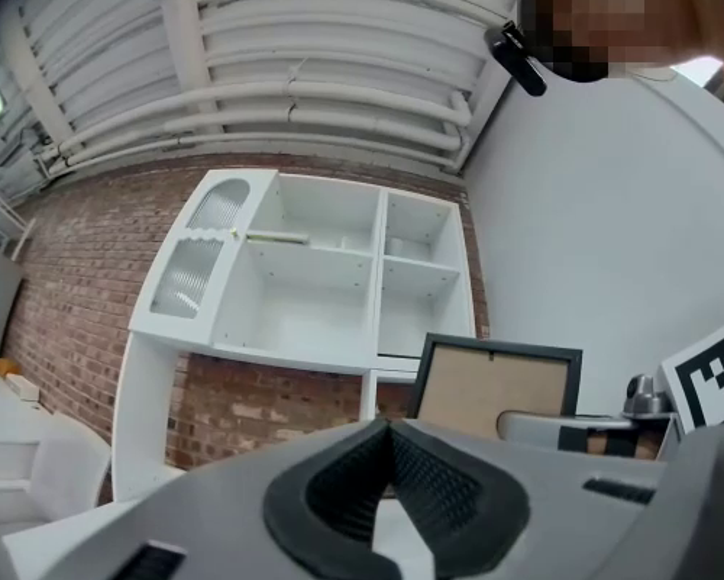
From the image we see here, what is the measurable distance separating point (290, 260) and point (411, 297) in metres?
0.472

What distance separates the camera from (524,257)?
0.783m

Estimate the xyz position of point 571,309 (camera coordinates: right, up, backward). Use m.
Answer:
(0.676, -0.046, -0.526)

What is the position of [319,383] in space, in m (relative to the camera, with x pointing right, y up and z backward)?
(-0.162, -0.338, -0.754)

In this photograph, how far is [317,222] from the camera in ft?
3.126

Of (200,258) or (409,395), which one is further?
(409,395)

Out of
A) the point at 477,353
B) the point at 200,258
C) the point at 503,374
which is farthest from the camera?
the point at 200,258

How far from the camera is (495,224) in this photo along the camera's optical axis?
1.014 m

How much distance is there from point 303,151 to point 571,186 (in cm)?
145.1

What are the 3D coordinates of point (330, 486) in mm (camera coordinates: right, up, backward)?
(-13, -67, -59)

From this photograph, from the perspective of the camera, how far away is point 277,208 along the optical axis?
82.0cm

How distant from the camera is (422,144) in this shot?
119.5cm

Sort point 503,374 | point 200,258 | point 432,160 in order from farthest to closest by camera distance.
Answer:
point 432,160 > point 200,258 > point 503,374

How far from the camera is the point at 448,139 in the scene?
1093 mm

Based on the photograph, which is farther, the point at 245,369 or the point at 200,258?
the point at 245,369

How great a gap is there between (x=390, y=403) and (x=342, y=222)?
30.17 inches

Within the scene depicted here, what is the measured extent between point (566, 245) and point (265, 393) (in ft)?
3.932

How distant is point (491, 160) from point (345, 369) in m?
1.394

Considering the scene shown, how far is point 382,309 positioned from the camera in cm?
83.0

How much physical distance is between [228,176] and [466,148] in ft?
4.086

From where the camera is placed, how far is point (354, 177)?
1275mm

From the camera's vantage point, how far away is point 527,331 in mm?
703

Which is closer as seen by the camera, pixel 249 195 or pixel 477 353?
pixel 477 353
